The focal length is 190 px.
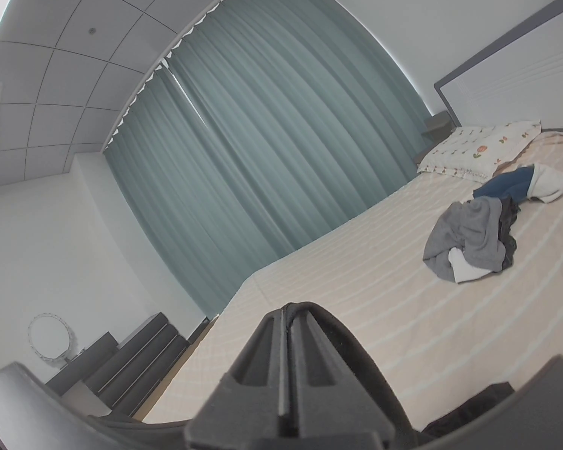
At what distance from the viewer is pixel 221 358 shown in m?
0.731

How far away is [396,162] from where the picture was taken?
140.0 cm

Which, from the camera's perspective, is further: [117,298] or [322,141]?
[117,298]

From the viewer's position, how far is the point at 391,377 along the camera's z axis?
1.001 ft

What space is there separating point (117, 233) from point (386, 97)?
10.445 ft

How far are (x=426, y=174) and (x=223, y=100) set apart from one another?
69.44 inches

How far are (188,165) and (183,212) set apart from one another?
0.530 m

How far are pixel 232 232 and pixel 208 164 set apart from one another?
0.722 meters

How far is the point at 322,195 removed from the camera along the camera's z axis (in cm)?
162.7

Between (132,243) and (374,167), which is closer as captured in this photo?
(374,167)

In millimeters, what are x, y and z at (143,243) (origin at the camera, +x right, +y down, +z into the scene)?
(-1800, 268, 2239)

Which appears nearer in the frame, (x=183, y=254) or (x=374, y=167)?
(x=374, y=167)

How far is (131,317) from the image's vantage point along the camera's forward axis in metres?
1.878

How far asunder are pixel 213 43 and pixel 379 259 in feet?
7.500

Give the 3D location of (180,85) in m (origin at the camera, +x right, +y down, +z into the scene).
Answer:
(-1.061, -1.432, 1.595)

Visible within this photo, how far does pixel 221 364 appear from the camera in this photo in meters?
0.692

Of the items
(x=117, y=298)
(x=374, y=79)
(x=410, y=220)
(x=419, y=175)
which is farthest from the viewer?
(x=117, y=298)

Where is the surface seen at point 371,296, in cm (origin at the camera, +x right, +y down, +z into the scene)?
(27.8, 22.5, 56.1)

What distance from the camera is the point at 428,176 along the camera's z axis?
3.205 ft

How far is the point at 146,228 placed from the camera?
2282mm

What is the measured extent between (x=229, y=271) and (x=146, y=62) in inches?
100.18

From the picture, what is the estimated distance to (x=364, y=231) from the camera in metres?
1.013

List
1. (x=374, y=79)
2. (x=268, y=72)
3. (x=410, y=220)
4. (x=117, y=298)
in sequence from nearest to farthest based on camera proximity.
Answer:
1. (x=410, y=220)
2. (x=374, y=79)
3. (x=268, y=72)
4. (x=117, y=298)
